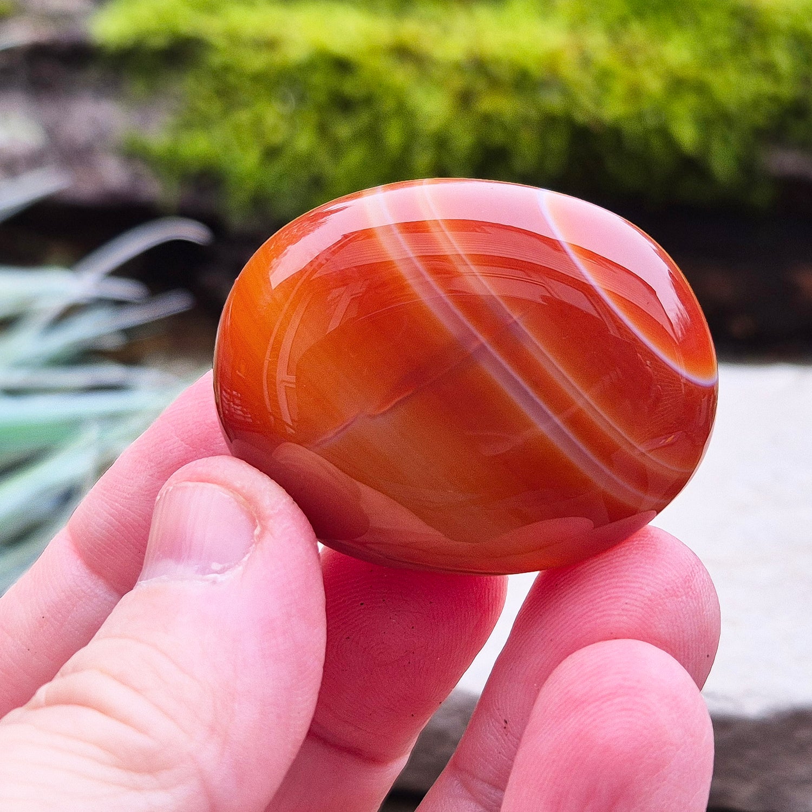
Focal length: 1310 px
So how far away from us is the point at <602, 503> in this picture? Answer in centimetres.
13.8
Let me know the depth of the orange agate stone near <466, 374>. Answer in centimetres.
13.2
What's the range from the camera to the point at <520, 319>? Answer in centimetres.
13.2
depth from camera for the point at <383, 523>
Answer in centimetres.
13.7
